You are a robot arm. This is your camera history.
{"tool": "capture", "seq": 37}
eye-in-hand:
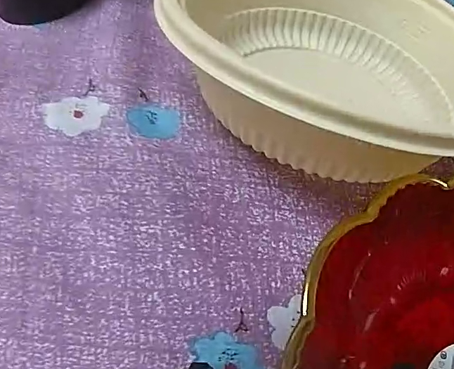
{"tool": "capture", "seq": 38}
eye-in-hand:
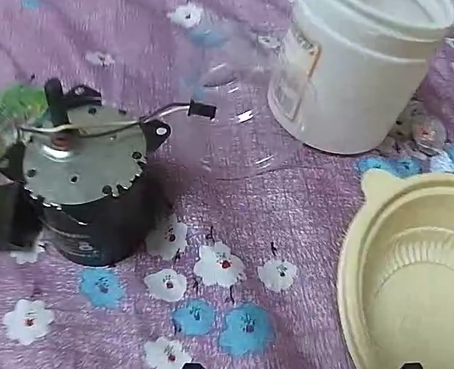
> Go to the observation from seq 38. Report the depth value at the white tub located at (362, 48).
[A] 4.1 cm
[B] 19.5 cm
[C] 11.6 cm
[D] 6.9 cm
B
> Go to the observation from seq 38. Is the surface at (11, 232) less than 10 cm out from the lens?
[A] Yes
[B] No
B
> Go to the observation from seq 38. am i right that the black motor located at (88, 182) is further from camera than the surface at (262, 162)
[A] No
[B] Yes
A
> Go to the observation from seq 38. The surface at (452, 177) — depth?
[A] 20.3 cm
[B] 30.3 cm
A
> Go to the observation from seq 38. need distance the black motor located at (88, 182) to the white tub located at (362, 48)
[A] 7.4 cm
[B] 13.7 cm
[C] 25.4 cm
B
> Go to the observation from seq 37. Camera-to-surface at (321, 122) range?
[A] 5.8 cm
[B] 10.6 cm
B
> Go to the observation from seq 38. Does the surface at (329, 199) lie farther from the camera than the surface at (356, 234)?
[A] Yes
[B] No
A
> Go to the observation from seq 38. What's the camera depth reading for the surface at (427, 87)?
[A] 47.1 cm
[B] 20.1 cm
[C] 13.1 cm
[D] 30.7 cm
D
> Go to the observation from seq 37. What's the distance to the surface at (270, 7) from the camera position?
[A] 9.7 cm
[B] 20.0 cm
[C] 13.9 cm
B
